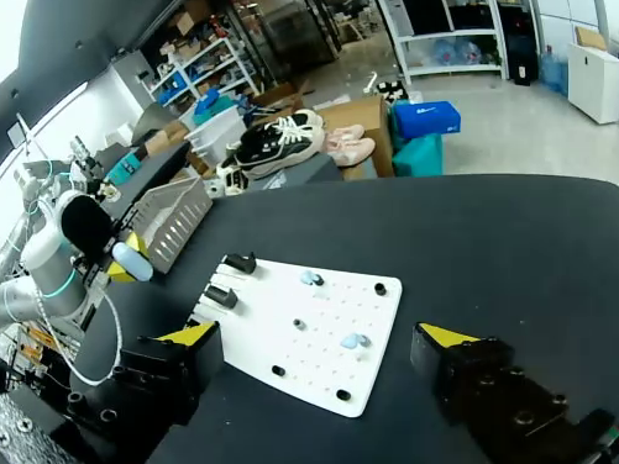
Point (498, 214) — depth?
27.4 cm.
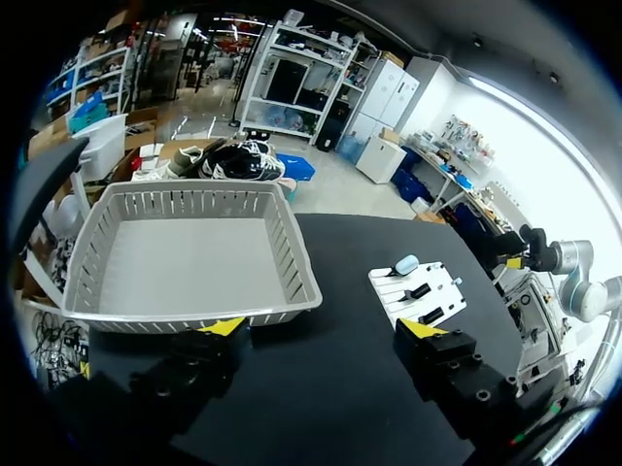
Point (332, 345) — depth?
27.7 cm.
